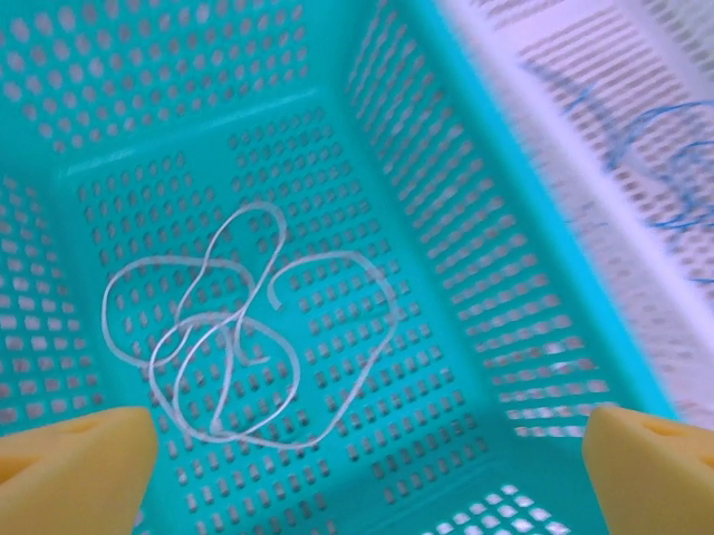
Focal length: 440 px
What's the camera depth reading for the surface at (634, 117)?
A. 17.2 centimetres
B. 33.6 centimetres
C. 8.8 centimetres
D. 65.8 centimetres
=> B
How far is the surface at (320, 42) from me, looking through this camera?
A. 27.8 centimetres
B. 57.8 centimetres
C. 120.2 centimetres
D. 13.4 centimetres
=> A
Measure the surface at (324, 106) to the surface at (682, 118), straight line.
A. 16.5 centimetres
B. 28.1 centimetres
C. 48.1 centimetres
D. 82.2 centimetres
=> B
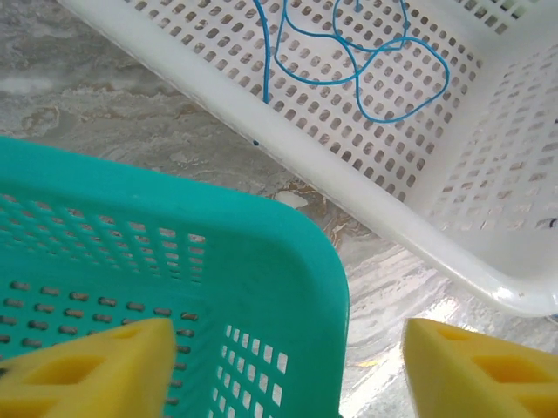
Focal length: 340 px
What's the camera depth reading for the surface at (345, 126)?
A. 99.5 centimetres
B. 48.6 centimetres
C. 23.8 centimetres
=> C
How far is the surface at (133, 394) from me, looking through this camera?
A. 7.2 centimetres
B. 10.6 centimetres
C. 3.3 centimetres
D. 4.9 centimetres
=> A
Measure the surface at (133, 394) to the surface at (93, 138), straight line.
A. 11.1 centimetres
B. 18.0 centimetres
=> B
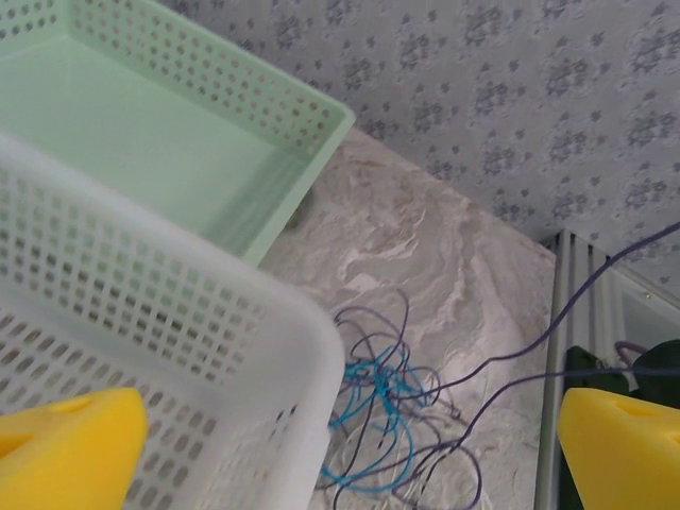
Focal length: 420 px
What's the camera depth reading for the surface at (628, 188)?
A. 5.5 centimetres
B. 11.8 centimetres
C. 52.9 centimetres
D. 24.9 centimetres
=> C
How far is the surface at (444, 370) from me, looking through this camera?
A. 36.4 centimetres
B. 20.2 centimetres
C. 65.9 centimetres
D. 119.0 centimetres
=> A
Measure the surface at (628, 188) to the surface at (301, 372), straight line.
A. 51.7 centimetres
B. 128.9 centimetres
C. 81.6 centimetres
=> A
